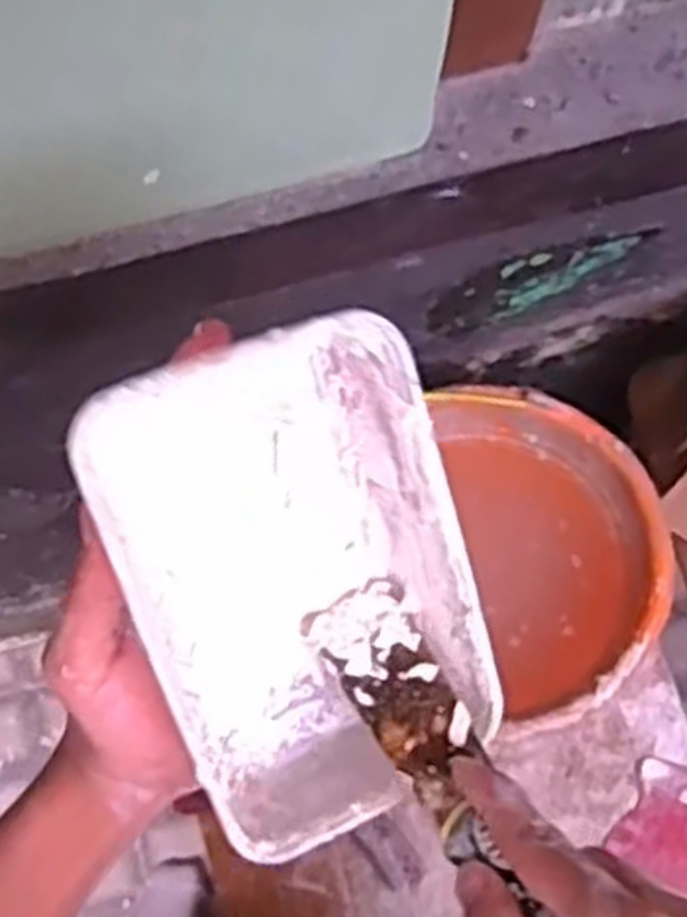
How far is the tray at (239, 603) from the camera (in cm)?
40.4
